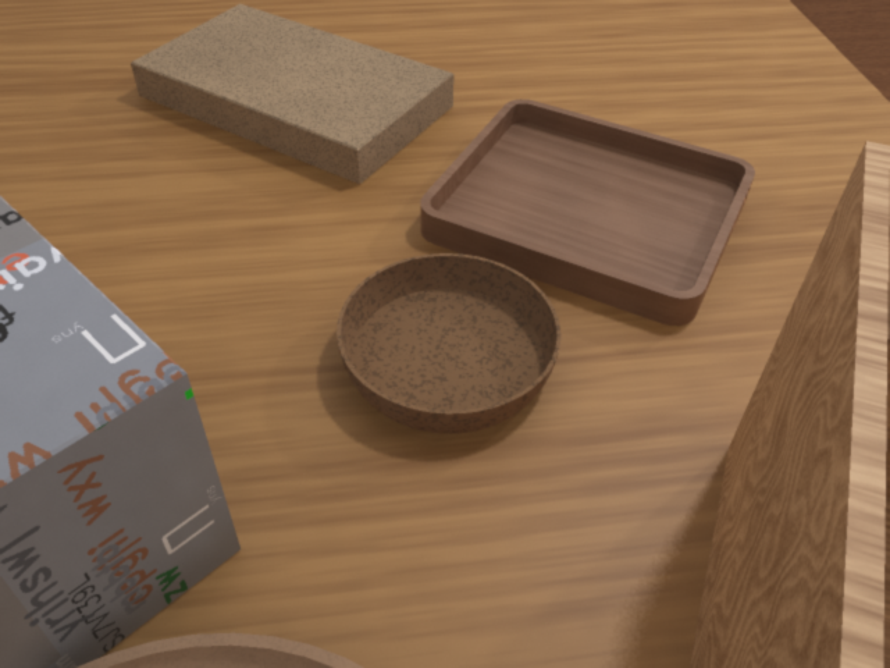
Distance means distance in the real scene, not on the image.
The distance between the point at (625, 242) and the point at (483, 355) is 9 centimeters.
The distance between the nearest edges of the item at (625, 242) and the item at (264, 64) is 3 centimeters.
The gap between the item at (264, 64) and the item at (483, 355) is 8 centimeters.
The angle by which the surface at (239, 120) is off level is 90°.
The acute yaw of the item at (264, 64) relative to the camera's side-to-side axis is 32°.
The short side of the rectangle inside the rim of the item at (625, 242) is 10 centimeters.
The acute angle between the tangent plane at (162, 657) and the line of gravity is 29°.
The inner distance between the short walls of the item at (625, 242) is 12 centimeters.
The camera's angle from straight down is 44°.
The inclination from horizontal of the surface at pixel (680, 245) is 0°.
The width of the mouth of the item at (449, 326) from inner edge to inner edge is 8 centimeters.
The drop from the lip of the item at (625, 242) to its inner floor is 1 centimeter.
